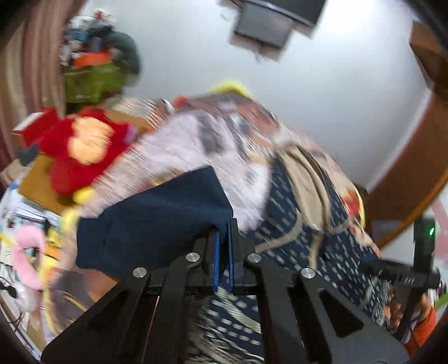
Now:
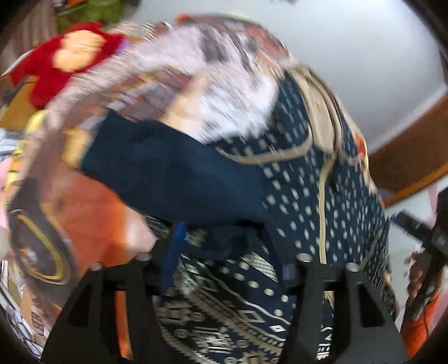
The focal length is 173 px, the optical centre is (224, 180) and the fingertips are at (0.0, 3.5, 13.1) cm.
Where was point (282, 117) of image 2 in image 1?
[272, 211]
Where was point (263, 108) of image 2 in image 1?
[257, 202]
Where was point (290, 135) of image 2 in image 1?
[280, 225]
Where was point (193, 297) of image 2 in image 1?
[212, 354]
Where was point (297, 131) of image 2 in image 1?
[287, 219]
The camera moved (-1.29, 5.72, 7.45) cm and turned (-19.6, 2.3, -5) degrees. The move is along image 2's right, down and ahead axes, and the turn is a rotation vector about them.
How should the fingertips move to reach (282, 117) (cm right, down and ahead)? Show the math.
In image 1: (272, 211)
Lens distortion: too large to triangulate
Estimated depth ≈ 26.2 cm
Right of the camera ≈ 9.5 cm
Down from the camera ≈ -10.5 cm
From the fingertips = (right, down, depth) − fingertips = (9.5, -10.5, 26.2) − (0.0, 3.5, 13.1) = (9.5, -14.0, 13.1) cm
If I closed now, would that point be between the fingertips? no
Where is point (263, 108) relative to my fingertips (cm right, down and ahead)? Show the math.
In image 1: (257, 202)
Lens distortion: too large to triangulate
Estimated depth ≈ 28.8 cm
Right of the camera ≈ 6.9 cm
Down from the camera ≈ -13.1 cm
From the fingertips = (right, down, depth) − fingertips = (6.9, -13.1, 28.8) − (0.0, 3.5, 13.1) = (6.9, -16.6, 15.7) cm
If I closed now, would that point be between the fingertips? no
